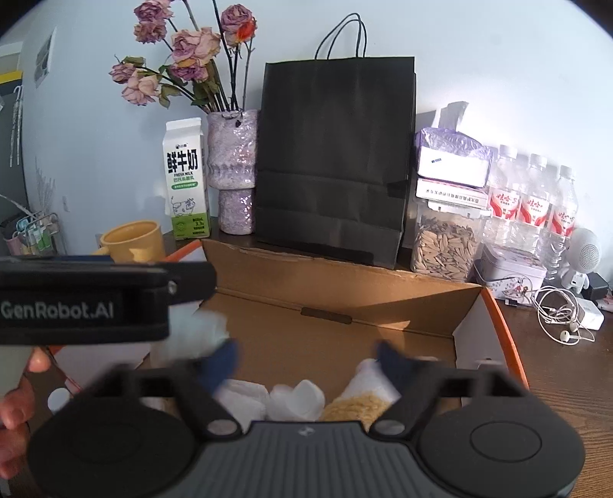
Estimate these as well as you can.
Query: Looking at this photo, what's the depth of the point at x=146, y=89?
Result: 36.0 cm
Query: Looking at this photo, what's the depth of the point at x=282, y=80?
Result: 38.7 cm
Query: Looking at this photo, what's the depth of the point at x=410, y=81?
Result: 30.0 cm
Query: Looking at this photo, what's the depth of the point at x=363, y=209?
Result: 42.1 cm
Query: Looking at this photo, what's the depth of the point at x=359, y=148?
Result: 38.7 cm
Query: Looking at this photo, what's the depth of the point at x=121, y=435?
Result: 4.5 cm
